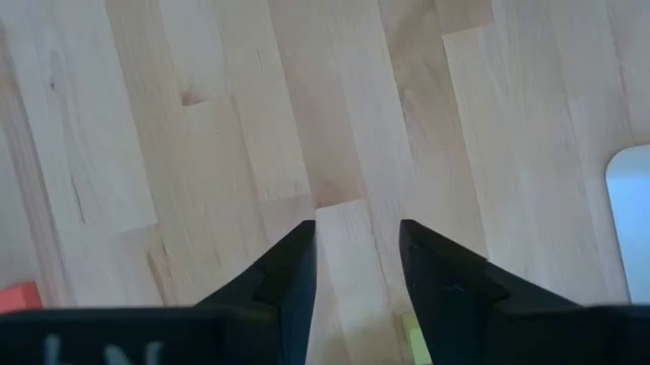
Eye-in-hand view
From fingertips to the red block at pixel (18, 297), what's the distance, in inches?
Answer: around 14 inches
